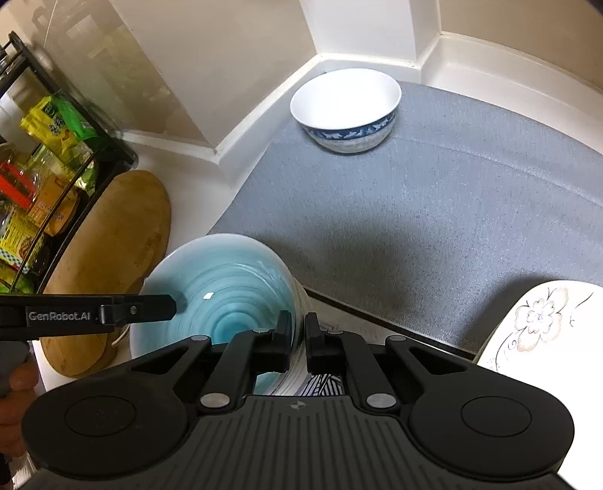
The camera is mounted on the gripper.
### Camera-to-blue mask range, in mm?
There isn't a blue mask in this view.

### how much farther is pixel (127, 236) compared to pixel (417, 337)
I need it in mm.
142mm

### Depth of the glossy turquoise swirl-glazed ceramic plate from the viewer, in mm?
180mm

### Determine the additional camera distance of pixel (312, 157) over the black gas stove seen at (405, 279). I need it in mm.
I can't see the black gas stove here.

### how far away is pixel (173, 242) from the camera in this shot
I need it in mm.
333mm

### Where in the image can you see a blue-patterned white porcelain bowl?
(345, 109)

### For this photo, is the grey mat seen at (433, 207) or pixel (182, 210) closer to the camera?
The grey mat seen at (433, 207)

